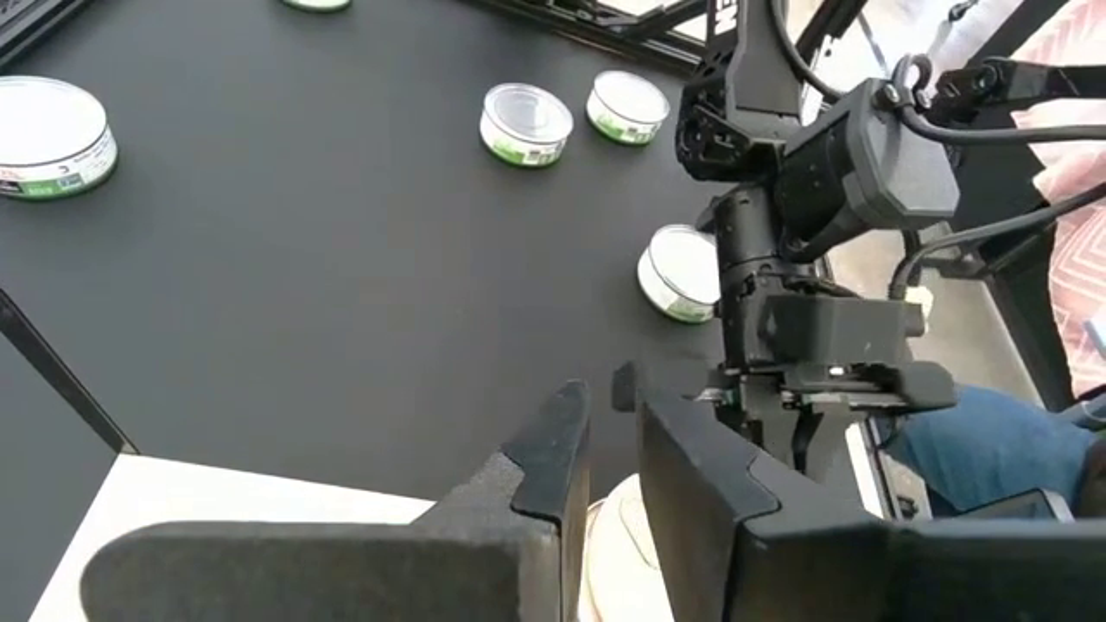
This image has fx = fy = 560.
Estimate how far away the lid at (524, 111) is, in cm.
52.2
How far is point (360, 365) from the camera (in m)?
0.38
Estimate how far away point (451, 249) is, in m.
0.46
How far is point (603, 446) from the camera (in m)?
0.40
